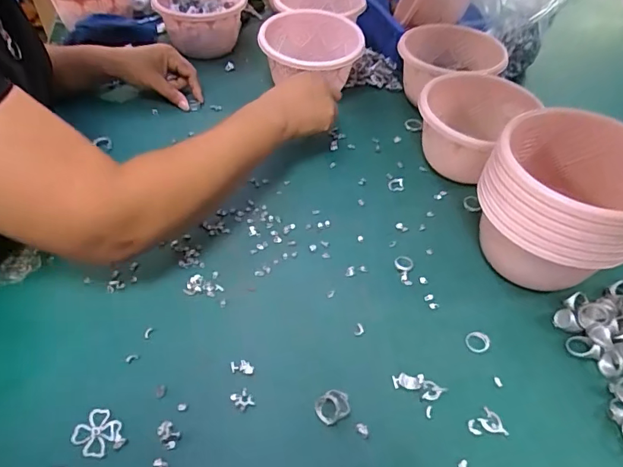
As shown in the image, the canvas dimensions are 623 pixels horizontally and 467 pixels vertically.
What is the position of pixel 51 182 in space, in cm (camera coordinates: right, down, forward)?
(-18.2, -3.6, 31.8)

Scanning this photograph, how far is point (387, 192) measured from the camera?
1.881 feet

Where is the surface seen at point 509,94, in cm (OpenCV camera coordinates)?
(24.0, -17.0, 56.3)

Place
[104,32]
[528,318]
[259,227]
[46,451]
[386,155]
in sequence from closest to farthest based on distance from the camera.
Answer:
[46,451]
[528,318]
[259,227]
[386,155]
[104,32]

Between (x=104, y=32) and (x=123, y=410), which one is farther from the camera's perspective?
(x=104, y=32)

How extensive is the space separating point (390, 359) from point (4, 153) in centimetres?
34.7

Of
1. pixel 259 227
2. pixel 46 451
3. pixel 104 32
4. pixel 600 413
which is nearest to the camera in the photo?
pixel 46 451

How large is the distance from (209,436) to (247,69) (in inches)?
21.76

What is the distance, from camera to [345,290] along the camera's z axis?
1.557 ft

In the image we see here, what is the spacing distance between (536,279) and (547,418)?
12.9 cm

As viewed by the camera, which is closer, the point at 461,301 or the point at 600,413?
the point at 600,413

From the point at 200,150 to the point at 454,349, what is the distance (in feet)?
0.997

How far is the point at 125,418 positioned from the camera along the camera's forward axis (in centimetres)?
37.6

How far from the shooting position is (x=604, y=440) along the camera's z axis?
385mm

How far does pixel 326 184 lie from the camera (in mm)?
580

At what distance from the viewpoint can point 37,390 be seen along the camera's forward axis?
0.392 meters

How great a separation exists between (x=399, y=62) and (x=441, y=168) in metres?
0.246

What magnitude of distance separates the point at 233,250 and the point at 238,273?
3.3cm

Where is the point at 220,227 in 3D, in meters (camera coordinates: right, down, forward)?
(-0.104, -0.007, 0.521)

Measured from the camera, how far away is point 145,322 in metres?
0.434

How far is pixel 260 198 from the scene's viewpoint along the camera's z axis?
21.87 inches

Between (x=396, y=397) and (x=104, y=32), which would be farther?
(x=104, y=32)

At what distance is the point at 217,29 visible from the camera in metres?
0.691
